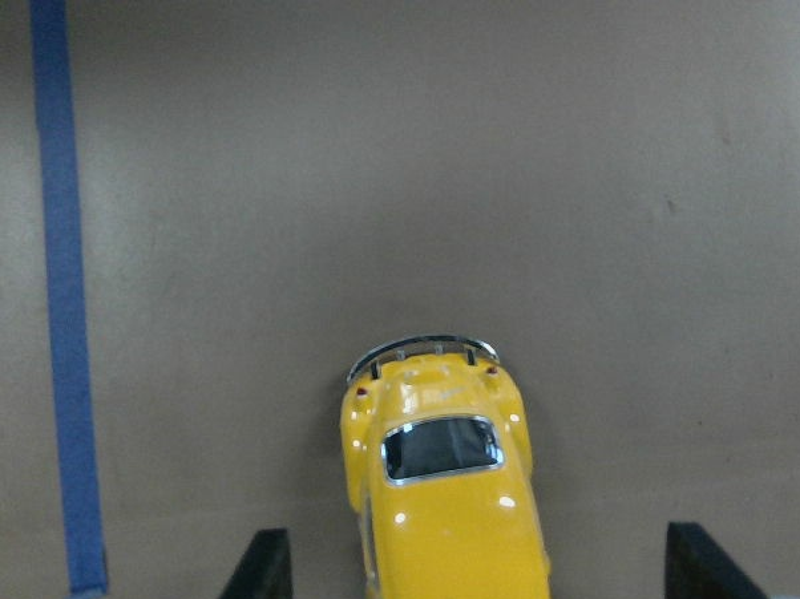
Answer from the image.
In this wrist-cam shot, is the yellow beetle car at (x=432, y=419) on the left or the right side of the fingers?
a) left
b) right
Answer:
a
